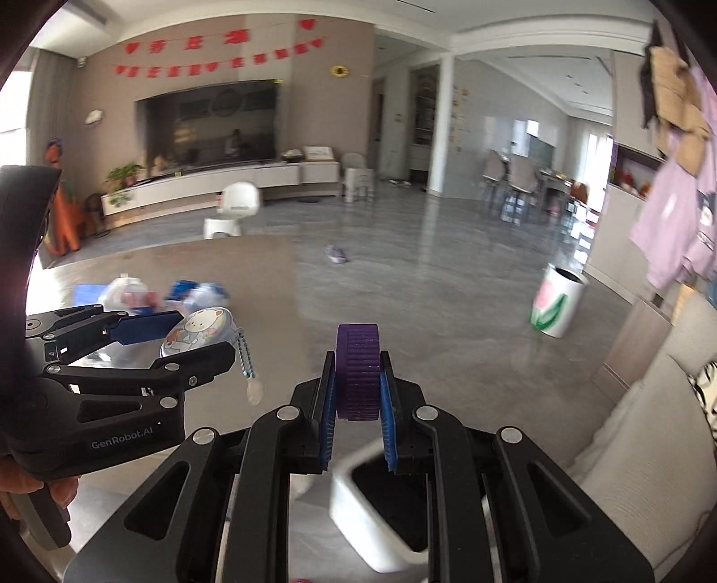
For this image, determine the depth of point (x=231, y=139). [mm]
2254 mm
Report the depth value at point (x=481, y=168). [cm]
357.3 cm
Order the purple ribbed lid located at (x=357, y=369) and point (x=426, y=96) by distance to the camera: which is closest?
the purple ribbed lid located at (x=357, y=369)
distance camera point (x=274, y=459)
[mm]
56 mm
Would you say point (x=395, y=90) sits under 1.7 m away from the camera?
no
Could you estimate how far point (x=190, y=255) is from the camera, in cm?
61.1 cm
